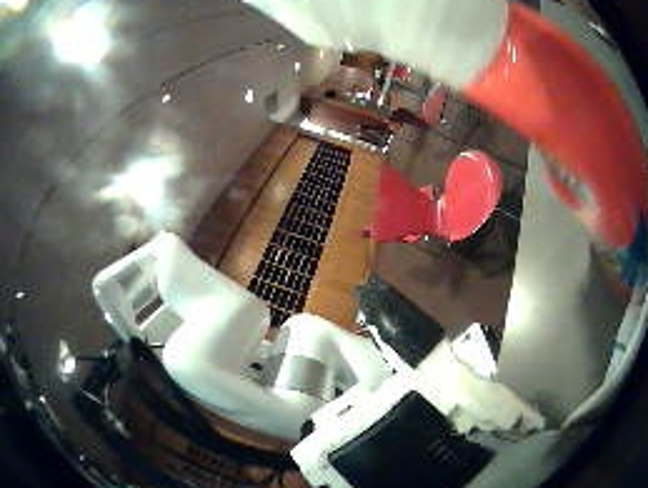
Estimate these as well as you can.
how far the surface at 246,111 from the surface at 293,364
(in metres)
3.891m
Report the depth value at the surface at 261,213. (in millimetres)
3247mm
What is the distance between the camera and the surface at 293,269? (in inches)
118.9in
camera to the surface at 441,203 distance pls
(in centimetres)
93.0cm
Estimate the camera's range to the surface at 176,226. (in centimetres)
249.2cm
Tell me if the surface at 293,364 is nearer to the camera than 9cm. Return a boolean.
False
